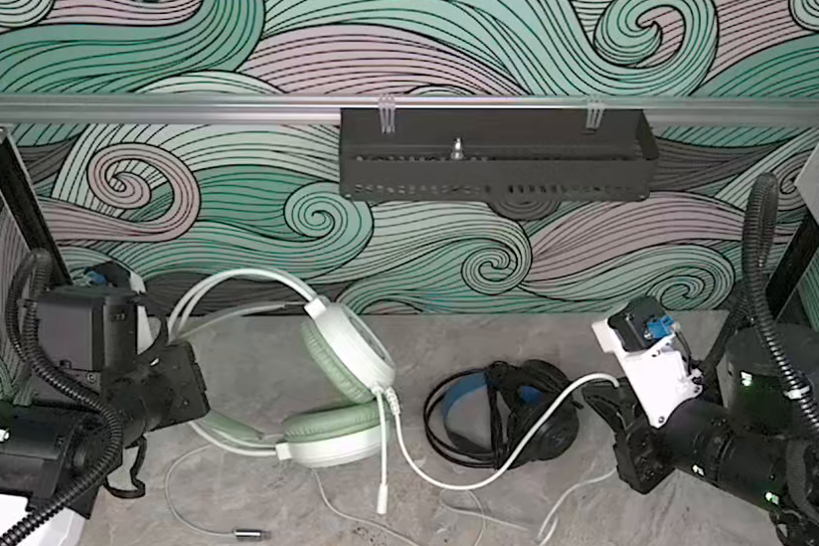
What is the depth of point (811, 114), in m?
0.988
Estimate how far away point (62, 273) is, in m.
1.197
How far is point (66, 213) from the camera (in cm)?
113.4
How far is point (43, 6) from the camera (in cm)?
89.5
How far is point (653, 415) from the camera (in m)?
0.543
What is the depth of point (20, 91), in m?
0.974
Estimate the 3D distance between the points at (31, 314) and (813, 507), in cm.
51.7
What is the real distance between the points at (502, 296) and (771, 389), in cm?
83.4
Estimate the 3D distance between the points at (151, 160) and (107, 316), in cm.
64.3
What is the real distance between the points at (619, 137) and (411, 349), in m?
0.455
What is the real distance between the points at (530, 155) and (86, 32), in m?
0.596
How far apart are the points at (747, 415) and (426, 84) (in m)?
0.689
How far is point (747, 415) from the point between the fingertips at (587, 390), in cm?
19.2
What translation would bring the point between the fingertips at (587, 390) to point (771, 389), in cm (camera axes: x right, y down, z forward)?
5.5, -0.4, -20.5
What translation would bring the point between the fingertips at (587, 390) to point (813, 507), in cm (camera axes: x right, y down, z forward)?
7.8, 6.7, -21.0
